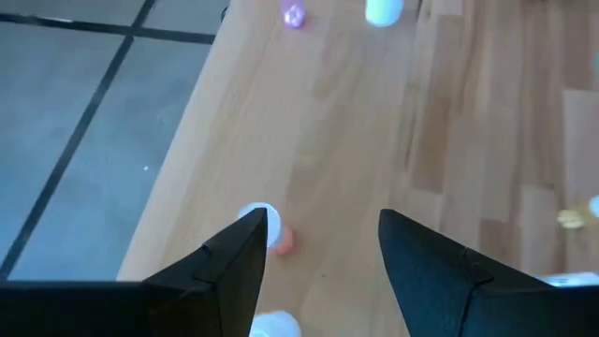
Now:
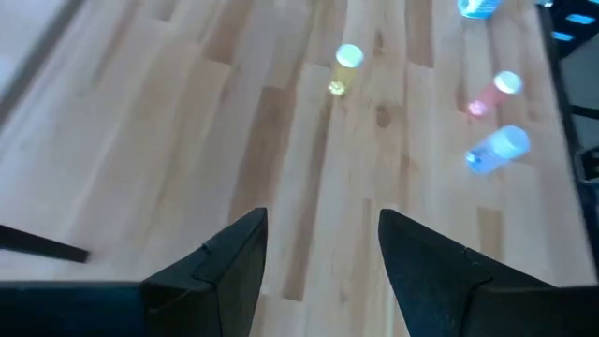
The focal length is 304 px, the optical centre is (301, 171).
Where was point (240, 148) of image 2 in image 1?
hidden
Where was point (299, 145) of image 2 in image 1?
hidden
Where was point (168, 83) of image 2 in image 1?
hidden
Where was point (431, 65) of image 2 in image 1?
out of view
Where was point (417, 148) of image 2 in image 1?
out of view
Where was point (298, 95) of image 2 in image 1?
[522, 230]
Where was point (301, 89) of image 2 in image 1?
[525, 221]
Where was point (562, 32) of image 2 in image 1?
out of view
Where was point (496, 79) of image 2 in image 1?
out of view
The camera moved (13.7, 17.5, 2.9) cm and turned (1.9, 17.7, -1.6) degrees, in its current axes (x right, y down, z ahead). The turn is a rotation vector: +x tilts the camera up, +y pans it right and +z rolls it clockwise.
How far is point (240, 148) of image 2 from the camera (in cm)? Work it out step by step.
In image 1: hidden, so can't triangulate
Depth by eye ≈ 32.9 cm
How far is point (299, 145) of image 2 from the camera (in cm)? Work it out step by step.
In image 1: hidden, so can't triangulate
Depth by eye ≈ 34.0 cm
